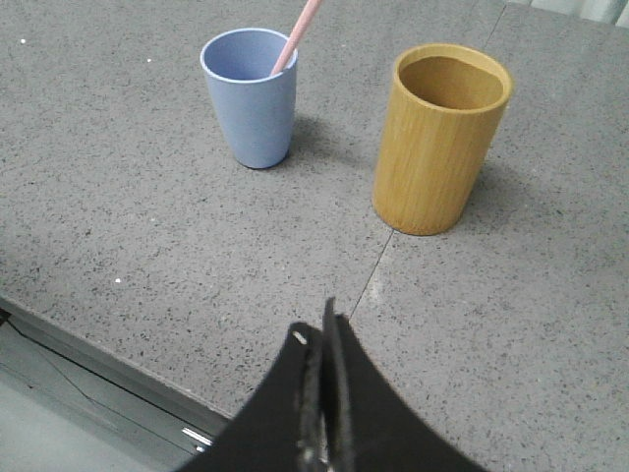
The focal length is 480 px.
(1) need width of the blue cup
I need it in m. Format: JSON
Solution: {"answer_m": 0.071}
